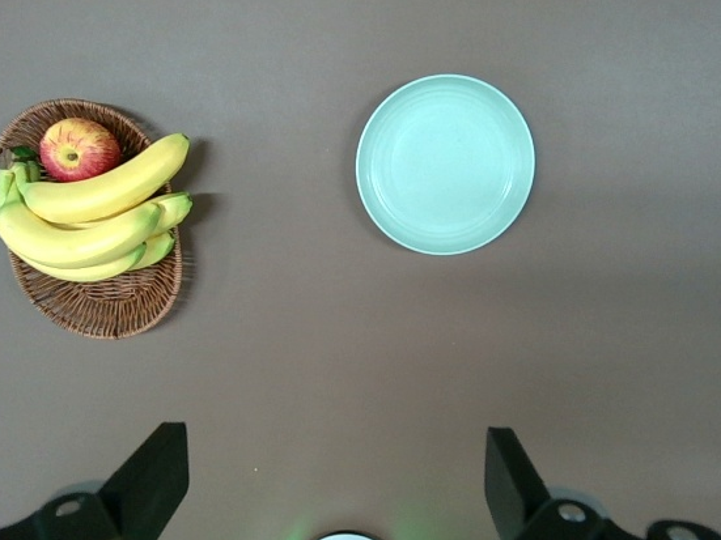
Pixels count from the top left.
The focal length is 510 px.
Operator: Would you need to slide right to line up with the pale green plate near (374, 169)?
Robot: Yes
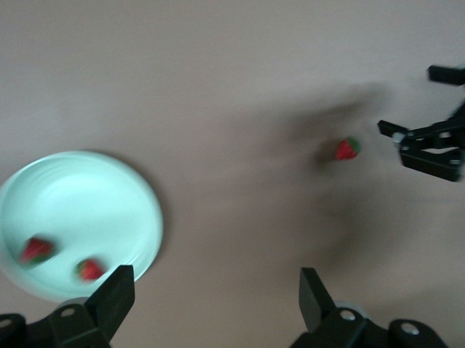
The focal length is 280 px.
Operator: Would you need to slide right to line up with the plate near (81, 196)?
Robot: No
